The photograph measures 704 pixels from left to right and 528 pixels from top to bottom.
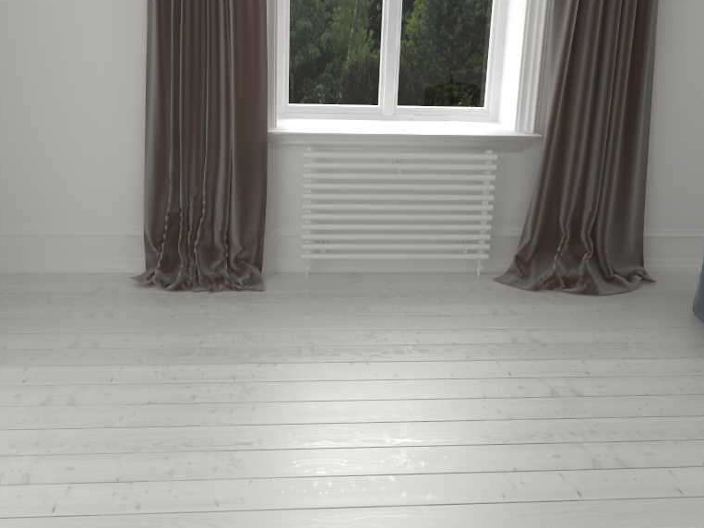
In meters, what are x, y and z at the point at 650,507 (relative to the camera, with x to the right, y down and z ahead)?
(0.79, 0.64, 2.21)

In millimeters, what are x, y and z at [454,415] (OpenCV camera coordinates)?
(326, 483, 2629)

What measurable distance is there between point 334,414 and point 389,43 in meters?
2.04

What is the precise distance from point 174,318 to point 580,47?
82.9 inches

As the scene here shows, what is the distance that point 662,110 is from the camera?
3843 millimetres

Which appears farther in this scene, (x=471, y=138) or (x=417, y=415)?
(x=471, y=138)

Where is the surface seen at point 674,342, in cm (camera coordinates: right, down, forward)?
(127, 31, 325)

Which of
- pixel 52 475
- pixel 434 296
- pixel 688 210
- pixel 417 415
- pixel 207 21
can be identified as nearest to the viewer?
pixel 52 475

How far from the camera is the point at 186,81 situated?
343 cm

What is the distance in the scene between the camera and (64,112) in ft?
11.7

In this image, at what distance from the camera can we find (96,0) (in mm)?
3419

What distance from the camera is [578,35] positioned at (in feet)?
11.8

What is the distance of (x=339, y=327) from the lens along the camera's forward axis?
3.27 metres

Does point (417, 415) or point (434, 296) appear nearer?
point (417, 415)

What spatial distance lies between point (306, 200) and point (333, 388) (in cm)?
118

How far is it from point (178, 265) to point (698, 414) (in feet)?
7.21

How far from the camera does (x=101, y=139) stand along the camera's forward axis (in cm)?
361

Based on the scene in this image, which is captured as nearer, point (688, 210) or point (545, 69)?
point (545, 69)

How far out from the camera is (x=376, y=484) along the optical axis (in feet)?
7.40

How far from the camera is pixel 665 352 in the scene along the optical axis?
3161 mm

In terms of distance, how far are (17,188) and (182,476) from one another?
1.96m

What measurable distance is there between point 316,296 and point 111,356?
97cm

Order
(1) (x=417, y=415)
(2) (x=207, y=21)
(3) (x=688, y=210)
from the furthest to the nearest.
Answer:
1. (3) (x=688, y=210)
2. (2) (x=207, y=21)
3. (1) (x=417, y=415)
